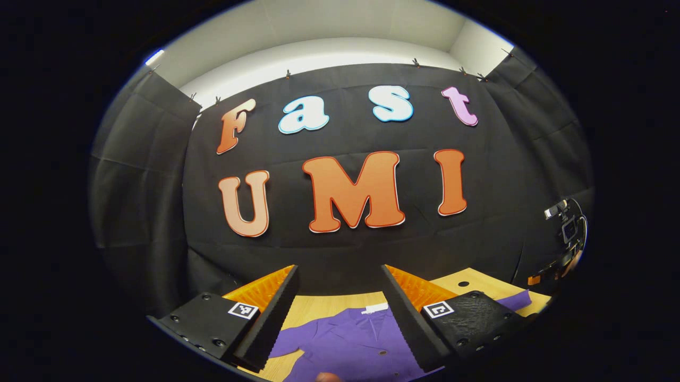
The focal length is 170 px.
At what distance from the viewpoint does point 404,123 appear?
25.1 centimetres

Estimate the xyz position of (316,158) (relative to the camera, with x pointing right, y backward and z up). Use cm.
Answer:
(-3.6, -25.8, 6.3)

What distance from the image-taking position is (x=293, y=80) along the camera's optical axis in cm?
29.9

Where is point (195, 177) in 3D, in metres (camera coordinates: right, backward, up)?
(-0.350, -0.300, 0.046)

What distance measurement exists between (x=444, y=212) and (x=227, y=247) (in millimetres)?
427

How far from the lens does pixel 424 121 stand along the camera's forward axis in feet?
0.81

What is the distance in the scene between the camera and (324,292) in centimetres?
27.2

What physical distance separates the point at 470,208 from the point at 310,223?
0.28 m

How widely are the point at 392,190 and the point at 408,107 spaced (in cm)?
17.8

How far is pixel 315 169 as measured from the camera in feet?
0.85

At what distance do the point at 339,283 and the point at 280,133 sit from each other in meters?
0.33

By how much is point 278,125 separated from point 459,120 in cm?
35.7

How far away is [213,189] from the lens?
0.970 ft

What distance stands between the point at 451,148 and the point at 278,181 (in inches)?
12.13

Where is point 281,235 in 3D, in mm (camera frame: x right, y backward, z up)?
(-99, -270, -81)

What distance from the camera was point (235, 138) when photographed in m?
0.30

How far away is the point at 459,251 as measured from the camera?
24.4cm

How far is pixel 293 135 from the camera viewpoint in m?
0.28
